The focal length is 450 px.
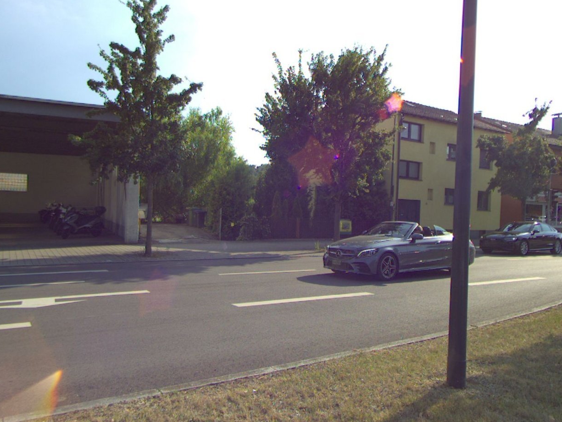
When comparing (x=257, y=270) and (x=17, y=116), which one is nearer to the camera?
(x=257, y=270)

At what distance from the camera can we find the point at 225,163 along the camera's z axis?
27.3 m

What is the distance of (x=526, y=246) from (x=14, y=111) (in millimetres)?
23120

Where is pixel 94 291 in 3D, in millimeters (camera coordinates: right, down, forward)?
(-3310, 1371, 7839)

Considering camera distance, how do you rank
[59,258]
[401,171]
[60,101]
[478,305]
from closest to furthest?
[478,305] < [59,258] < [60,101] < [401,171]

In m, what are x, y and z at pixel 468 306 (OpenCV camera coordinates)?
(3.07, 1.50, 7.57)

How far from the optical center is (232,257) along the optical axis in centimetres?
1419

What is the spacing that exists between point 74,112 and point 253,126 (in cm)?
740

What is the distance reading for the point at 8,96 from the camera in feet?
52.1

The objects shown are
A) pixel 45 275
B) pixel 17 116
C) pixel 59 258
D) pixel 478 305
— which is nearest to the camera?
pixel 478 305

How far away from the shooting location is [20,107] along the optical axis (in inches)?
619

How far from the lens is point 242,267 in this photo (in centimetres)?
1196

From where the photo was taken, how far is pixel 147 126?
14492 mm

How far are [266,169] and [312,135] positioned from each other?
10.3m

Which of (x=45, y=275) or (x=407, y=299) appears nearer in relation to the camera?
(x=407, y=299)

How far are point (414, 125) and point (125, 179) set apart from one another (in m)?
18.3

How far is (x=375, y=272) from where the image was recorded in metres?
11.7

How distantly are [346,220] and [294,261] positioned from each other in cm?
1204

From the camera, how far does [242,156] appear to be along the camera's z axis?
26854 mm

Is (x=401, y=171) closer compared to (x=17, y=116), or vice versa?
(x=17, y=116)

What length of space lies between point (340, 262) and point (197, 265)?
3782mm

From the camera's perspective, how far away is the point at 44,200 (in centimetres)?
3306

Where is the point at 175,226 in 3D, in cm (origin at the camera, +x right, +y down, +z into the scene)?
(-555, 76, 2341)
